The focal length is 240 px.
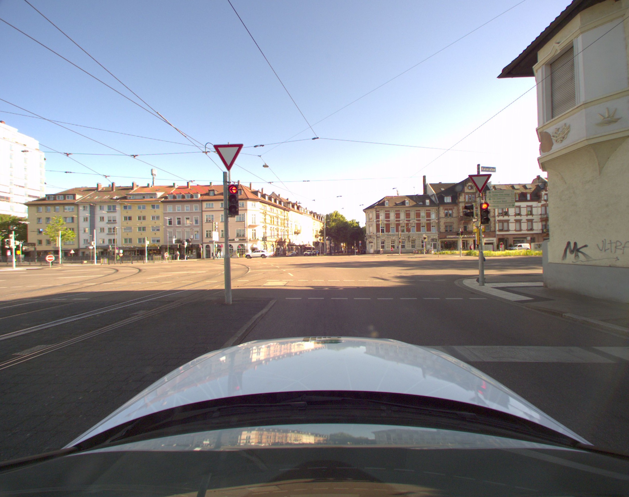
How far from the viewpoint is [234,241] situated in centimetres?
5812

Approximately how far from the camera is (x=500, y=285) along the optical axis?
865cm

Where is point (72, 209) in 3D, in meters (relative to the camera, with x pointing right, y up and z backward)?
(-63.96, 9.59, -61.08)

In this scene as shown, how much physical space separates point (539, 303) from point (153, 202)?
71.4 metres

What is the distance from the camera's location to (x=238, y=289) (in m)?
8.44

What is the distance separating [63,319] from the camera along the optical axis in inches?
204

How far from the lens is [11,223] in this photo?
6563 centimetres

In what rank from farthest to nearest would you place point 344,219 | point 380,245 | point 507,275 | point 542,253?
point 344,219
point 380,245
point 507,275
point 542,253

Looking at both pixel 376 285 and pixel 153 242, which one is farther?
pixel 153 242

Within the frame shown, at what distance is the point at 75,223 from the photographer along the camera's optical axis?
2311 inches

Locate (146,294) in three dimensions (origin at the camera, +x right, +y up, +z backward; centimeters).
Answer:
(-569, -156, -779)

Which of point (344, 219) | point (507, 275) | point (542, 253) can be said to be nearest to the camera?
point (542, 253)

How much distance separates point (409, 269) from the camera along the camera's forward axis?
49.4ft

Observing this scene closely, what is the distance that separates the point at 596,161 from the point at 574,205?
124 cm

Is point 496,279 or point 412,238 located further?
point 412,238

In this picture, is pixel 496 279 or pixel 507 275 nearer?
pixel 496 279

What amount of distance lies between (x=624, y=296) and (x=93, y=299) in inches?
564

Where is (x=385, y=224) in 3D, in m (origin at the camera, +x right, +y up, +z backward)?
(16.40, 5.36, -57.47)

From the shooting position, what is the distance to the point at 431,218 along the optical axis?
57312 mm

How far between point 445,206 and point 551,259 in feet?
183

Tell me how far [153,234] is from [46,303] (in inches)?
2425

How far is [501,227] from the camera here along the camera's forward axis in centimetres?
5714

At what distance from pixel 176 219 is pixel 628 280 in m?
68.6
